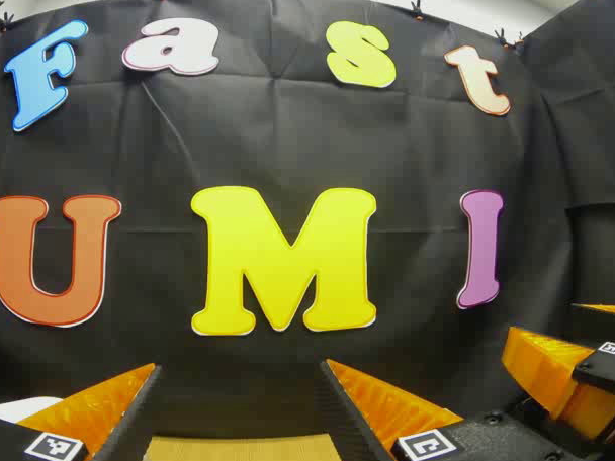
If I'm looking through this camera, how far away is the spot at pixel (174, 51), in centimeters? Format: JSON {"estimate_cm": 57.4}
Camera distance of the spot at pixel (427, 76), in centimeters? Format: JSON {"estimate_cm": 69.7}
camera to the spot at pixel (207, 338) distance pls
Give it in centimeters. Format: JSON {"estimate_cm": 52.4}
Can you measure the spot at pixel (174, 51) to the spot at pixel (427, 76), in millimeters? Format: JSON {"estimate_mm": 609}
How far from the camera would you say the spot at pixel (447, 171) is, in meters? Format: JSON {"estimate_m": 0.648}
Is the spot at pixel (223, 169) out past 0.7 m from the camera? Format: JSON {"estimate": false}
